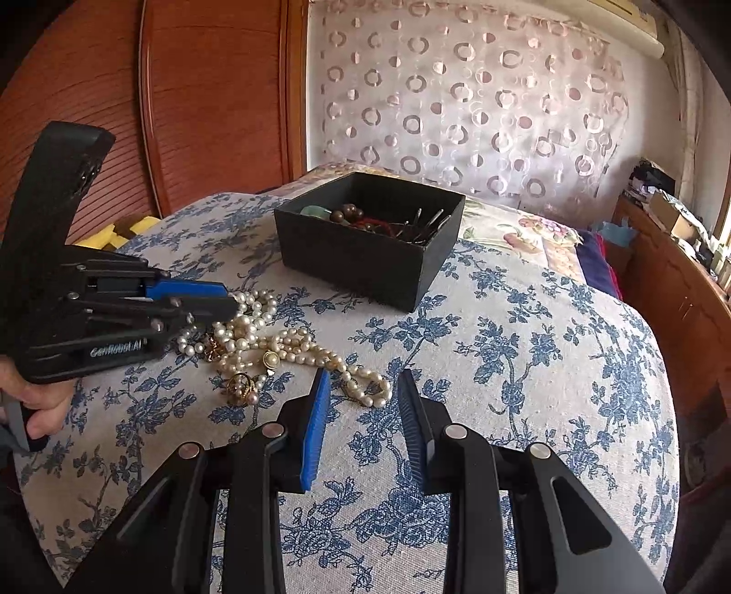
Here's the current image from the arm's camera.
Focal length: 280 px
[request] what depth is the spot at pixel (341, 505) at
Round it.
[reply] Approximately 11cm.
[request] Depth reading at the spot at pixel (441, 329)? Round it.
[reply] Approximately 20cm.
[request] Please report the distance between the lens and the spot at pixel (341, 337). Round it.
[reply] Approximately 19cm.
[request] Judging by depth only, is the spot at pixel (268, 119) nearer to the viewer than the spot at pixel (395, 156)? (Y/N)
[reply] Y.
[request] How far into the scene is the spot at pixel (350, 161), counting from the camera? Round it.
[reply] Approximately 207cm.
